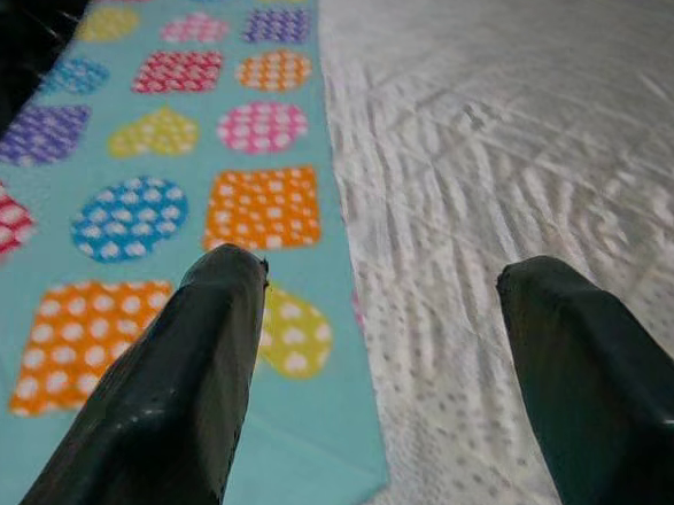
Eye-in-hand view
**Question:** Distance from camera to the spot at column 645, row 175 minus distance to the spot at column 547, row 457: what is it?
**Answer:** Around 53 centimeters deeper.

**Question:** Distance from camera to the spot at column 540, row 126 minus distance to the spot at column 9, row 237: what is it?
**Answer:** Around 15 centimeters deeper.

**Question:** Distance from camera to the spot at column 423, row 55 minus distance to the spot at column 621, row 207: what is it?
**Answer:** Around 25 centimeters deeper.

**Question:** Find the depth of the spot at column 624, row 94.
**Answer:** About 75 centimeters.

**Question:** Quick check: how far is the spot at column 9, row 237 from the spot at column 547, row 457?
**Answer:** Estimated: 61 centimeters.

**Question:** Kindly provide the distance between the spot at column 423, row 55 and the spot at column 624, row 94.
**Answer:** 33 centimeters

